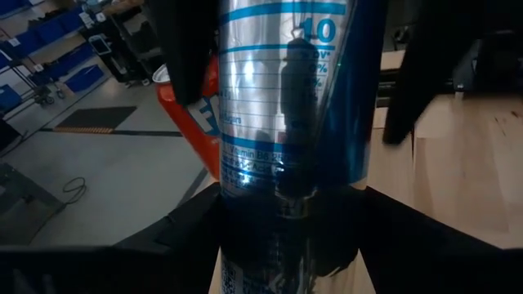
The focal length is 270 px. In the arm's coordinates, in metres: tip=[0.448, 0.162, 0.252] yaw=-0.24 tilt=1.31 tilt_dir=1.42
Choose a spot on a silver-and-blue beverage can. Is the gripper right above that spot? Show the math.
Silver-and-blue beverage can: at (285, 106)
Where the gripper would land: (287, 195)
Gap right in the picture: about 0.011 m
Gap up in the picture: about -0.016 m (measured in the arm's xy plane; from this camera angle, the point appears above the landing spot)
Picture right, in the arm's axes = (cos(yaw), sin(yaw)) = (cos(-0.24), sin(-0.24)) = (0.971, -0.238)
Picture up, in the arm's axes = (-sin(yaw), cos(yaw)) = (0.238, 0.971)
Move = gap right * picture right + gap up * picture up = 0.011 * (0.971, -0.238) + (-0.016) * (0.238, 0.971) = (0.007, -0.018) m
New position = tip + move = (0.448, 0.162) + (0.007, -0.018) = (0.455, 0.144) m
Distance to move = sqrt(0.007^2 + (-0.018)^2) = 0.019 m
Lined up (within 0.02 m)? 0.019 < 0.02, so yes
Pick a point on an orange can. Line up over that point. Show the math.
Orange can: at (189, 114)
Where the gripper would land: (287, 195)
Gap right in the picture: about -0.075 m
Gap up in the picture: about 0.113 m
Picture right, in the arm's axes = (cos(yaw), sin(yaw)) = (cos(-0.24), sin(-0.24)) = (0.971, -0.238)
Picture up, in the arm's axes = (-sin(yaw), cos(yaw)) = (0.238, 0.971)
Move = gap right * picture right + gap up * picture up = -0.075 * (0.971, -0.238) + 0.113 * (0.238, 0.971) = (-0.046, 0.128) m
New position = tip + move = (0.448, 0.162) + (-0.046, 0.128) = (0.402, 0.290) m
Distance to move = sqrt((-0.046)^2 + 0.128^2) = 0.136 m
Lined up to begin with (within 0.02 m)? 0.136 >= 0.02, so no
